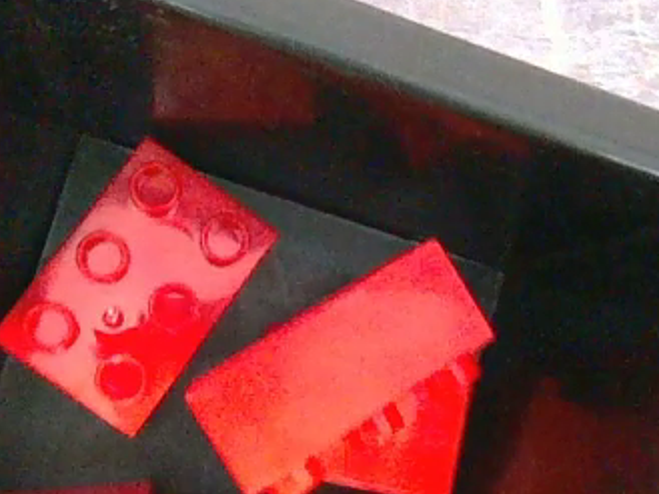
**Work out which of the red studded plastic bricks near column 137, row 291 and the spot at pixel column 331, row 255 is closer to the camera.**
The red studded plastic bricks near column 137, row 291

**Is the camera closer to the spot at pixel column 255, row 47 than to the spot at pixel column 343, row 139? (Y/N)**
Y

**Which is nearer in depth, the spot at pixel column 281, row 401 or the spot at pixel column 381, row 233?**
The spot at pixel column 281, row 401

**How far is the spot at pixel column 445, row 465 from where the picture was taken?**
153 mm

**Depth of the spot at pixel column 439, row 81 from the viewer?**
104 mm

